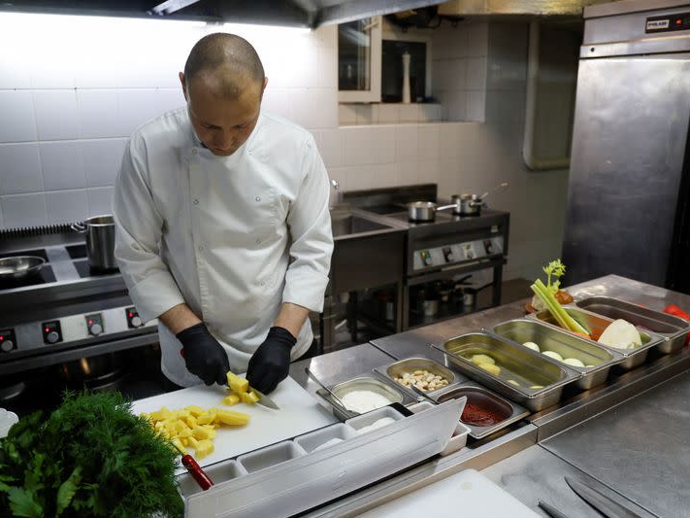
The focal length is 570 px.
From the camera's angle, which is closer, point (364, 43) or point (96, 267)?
point (96, 267)

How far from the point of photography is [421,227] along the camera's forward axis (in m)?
3.21

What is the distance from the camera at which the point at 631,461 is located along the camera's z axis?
1.23m

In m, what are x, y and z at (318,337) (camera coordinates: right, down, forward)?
(-0.14, 0.42, 3.07)

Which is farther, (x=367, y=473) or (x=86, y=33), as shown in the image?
(x=86, y=33)

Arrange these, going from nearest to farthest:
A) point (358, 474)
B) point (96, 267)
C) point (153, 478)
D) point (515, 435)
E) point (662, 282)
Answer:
point (153, 478)
point (358, 474)
point (515, 435)
point (96, 267)
point (662, 282)

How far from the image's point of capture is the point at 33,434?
815 mm

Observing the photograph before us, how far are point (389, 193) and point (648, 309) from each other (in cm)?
213

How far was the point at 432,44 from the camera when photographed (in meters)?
4.36

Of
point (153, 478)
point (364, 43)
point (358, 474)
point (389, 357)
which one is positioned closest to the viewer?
point (153, 478)

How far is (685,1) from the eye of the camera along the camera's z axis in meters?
2.83

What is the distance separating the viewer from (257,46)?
311 centimetres

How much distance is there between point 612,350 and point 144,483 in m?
1.25

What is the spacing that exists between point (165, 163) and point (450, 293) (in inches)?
97.4

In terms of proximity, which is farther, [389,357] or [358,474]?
[389,357]

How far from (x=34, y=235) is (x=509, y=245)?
3.41 m

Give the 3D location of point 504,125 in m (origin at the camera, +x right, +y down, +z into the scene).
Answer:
(1.20, -1.01, 4.33)

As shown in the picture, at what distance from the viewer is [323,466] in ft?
3.11

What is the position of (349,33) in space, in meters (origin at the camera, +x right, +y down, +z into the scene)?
(0.03, -1.47, 3.72)

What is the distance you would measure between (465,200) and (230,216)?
7.13ft

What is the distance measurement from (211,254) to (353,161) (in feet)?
6.97

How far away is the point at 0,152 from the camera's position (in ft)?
8.51

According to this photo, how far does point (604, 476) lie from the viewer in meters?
1.18
